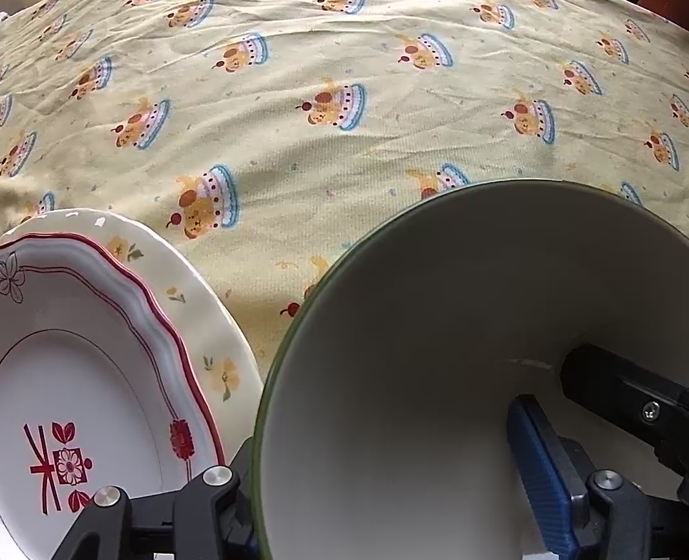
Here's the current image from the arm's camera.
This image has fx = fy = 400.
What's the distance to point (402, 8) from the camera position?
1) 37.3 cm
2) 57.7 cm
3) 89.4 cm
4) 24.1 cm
4)
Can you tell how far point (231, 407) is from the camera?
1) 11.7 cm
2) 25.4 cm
1)
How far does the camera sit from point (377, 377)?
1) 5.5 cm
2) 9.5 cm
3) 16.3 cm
2)
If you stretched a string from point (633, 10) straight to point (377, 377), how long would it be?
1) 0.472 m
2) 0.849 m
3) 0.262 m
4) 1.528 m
1)
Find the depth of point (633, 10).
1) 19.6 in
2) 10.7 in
2)
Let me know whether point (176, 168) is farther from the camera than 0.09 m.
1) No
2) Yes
2)
